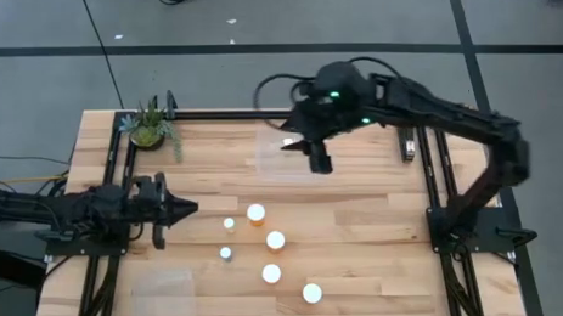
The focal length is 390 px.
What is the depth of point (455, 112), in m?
0.632
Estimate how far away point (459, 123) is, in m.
0.624
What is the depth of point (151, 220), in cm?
86.9
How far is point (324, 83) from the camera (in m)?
0.629
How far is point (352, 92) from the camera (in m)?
0.628
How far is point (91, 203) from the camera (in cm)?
77.3
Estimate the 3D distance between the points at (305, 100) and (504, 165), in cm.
36.5
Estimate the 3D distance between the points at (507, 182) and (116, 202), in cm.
74.7
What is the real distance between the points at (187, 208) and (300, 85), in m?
0.380
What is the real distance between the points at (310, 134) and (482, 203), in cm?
43.8
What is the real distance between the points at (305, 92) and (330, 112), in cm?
7.0
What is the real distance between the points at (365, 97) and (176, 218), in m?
0.506
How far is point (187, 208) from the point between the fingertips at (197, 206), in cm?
2.6
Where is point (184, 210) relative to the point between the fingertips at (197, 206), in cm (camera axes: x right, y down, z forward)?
-2.6, 0.9, -2.4
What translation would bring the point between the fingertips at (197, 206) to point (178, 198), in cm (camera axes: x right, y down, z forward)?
-4.3, -1.7, -0.8
